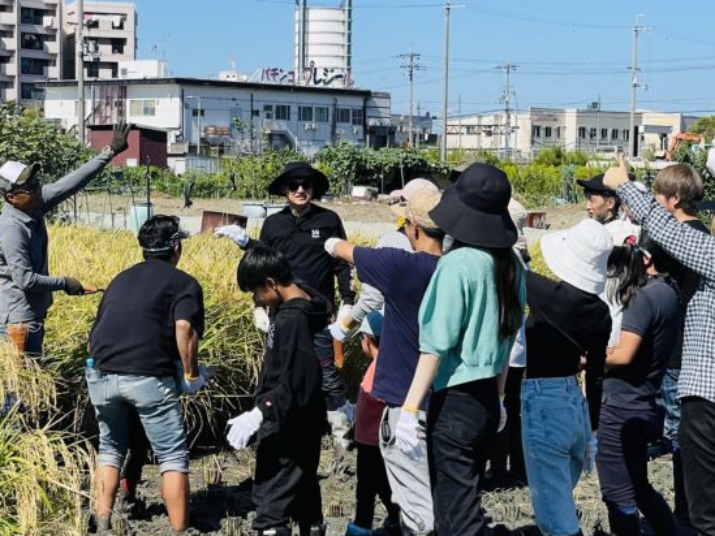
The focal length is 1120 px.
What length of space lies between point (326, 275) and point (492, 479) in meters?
1.69

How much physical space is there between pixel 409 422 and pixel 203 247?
540 centimetres

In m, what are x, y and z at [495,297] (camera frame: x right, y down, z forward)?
(0.52, 0.11, 4.21)

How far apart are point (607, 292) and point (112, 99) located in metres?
73.2

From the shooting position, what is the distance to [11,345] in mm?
5652

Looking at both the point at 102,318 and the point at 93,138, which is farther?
the point at 93,138

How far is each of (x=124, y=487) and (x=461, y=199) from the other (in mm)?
2642

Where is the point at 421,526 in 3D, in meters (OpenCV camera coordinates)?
(0.28, 1.12, 4.84)

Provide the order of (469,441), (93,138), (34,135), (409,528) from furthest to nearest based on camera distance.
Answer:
(93,138) > (34,135) > (409,528) > (469,441)

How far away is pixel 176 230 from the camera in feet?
17.9

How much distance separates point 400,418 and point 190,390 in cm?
165

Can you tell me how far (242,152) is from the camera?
59355 mm

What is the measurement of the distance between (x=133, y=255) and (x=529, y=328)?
4878 mm

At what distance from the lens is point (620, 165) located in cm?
454

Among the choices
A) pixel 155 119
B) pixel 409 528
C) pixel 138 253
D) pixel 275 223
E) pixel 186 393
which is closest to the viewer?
pixel 409 528

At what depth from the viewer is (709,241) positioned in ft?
14.1

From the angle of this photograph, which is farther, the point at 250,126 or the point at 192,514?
the point at 250,126

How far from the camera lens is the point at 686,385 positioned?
14.3 feet

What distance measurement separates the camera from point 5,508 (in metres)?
3.23

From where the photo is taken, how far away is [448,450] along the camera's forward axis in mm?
4201

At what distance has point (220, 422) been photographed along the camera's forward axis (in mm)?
7373

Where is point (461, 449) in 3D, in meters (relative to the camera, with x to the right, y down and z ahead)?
(0.39, 0.68, 4.20)

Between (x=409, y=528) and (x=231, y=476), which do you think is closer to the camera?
(x=409, y=528)
